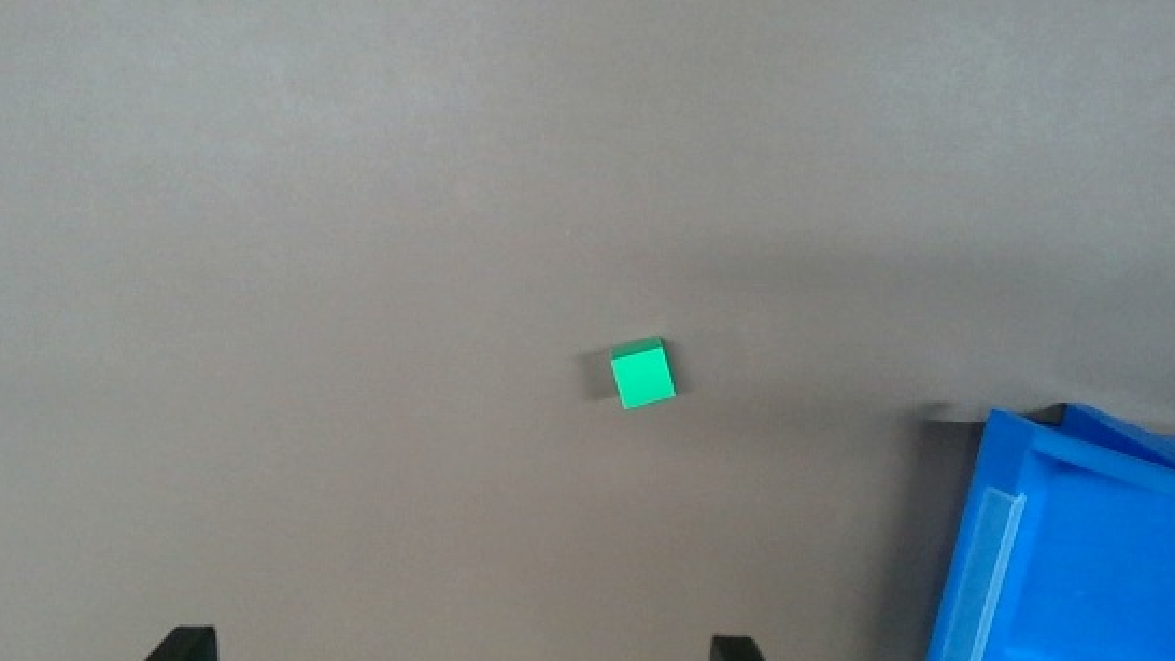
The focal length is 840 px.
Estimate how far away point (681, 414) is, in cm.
58.0
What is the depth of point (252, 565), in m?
0.627
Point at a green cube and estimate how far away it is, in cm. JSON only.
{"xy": [642, 362], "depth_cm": 54.3}
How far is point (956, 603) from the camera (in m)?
0.564
